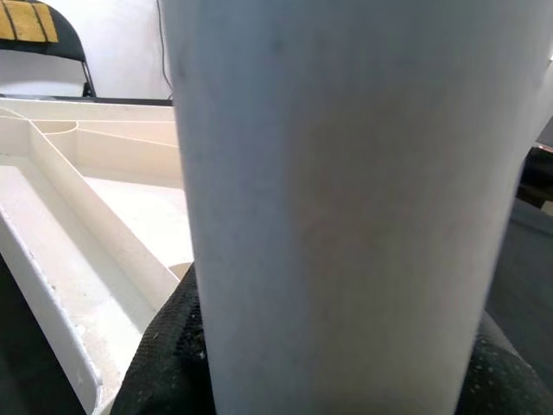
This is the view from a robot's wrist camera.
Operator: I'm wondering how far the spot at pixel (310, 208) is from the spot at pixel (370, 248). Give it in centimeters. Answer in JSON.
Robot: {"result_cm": 1.1}
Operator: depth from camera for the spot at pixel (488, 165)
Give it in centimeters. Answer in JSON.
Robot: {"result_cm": 5.1}
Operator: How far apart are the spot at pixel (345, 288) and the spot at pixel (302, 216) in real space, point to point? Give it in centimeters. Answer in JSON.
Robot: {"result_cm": 1.3}
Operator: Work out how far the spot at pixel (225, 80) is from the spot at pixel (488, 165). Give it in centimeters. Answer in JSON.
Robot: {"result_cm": 3.9}
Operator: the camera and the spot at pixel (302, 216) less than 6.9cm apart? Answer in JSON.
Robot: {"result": true}
